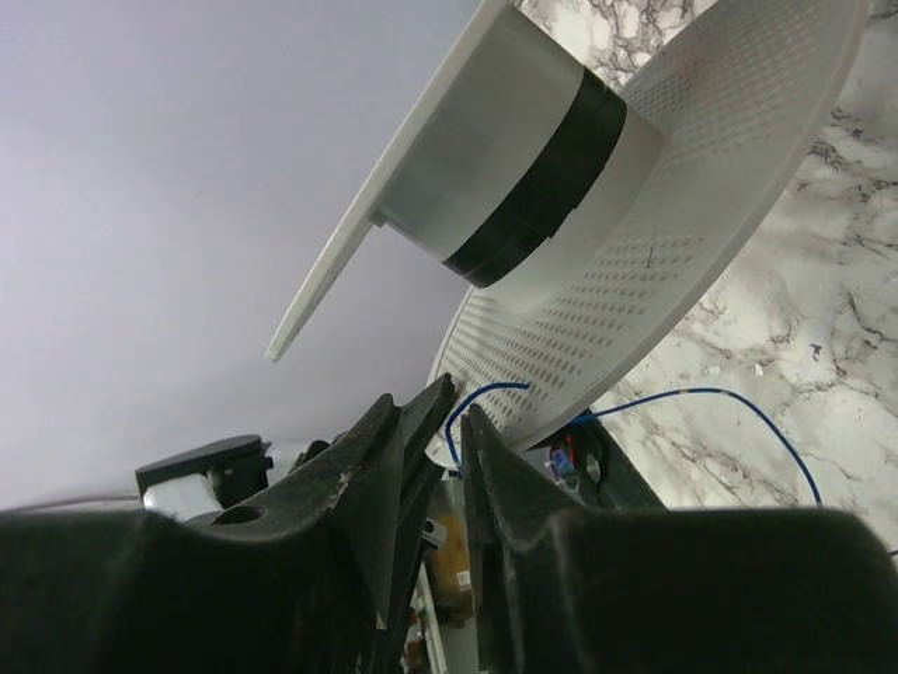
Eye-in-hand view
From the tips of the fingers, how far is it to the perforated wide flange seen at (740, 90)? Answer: The perforated wide flange seen at (740, 90) is located 117 millimetres from the end effector's fingertips.
